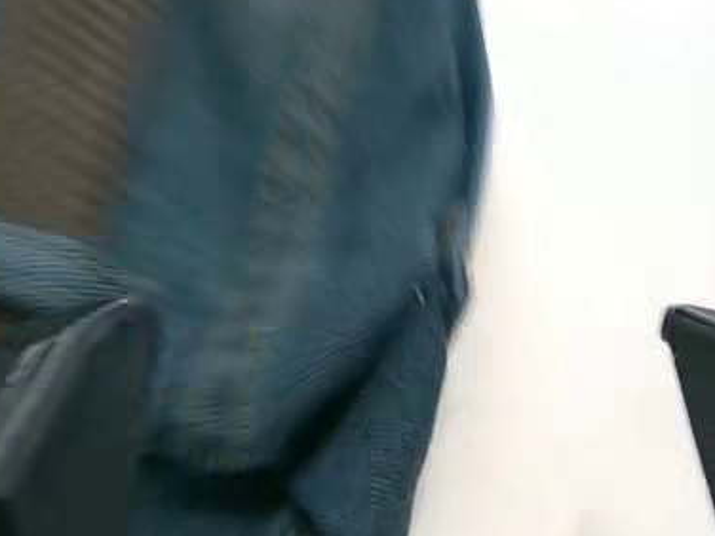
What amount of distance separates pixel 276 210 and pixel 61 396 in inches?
3.30

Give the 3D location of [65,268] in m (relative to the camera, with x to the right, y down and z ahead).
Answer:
(-0.043, 0.000, 0.113)

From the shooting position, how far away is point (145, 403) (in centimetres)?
9.1

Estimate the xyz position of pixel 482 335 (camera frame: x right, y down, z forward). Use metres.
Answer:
(0.029, 0.016, 0.177)

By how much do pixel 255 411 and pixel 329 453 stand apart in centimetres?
2.1

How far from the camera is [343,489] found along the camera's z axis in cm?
13.7

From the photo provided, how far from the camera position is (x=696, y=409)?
9.4 cm

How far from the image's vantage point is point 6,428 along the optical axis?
2.45 inches

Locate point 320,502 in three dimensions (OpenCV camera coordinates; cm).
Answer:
(-0.7, 4.3, 13.5)

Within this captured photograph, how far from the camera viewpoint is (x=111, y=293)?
0.369 ft

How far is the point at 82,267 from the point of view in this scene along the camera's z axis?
115mm

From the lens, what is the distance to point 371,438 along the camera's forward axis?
0.14 m

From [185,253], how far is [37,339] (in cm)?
6.1

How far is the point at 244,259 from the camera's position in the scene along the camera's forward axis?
0.14 m

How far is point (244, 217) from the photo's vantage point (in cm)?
14.4
